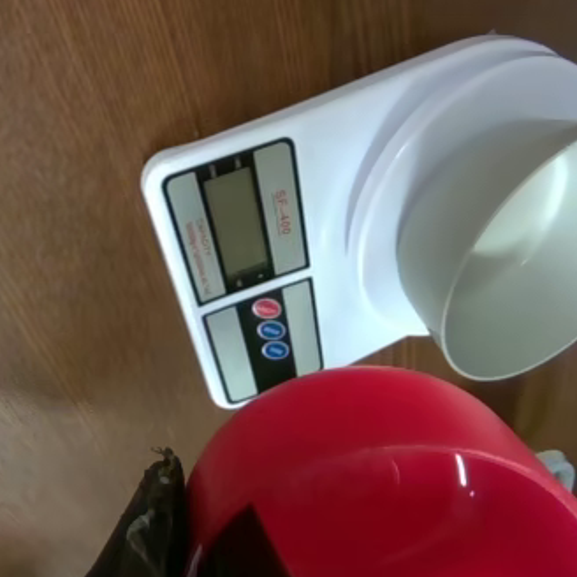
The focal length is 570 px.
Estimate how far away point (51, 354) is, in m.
0.267
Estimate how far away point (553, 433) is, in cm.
54.1
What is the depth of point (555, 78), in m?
0.242
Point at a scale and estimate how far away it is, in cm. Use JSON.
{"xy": [405, 204], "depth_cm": 24.8}
